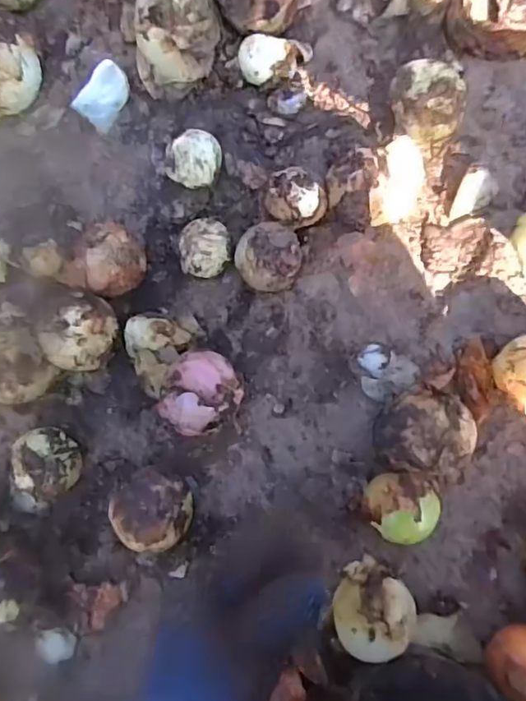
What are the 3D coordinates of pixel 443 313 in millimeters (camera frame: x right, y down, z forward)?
(149, -31, 467)

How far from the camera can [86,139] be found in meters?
0.488

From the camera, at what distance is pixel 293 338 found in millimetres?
475

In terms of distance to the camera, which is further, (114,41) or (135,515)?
(114,41)

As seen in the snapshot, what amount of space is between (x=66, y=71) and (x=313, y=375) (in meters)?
0.351

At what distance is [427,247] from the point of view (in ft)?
1.528

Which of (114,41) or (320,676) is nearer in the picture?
(320,676)

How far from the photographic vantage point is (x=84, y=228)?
1.503 ft

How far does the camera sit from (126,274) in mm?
443

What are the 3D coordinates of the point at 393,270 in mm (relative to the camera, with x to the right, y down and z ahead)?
(109, -67, 470)

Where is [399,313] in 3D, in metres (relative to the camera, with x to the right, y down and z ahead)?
(0.113, -0.031, 0.470)

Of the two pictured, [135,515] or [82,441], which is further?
[82,441]

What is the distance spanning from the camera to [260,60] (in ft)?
1.482

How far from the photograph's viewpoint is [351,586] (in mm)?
428

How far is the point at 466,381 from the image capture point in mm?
449

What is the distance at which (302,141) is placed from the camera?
1.568 feet

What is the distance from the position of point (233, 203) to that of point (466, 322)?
0.219m

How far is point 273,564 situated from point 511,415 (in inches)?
9.57

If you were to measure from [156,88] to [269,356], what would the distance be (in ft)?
0.845

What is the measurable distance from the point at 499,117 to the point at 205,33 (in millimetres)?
253

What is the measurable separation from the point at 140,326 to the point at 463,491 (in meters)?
0.295
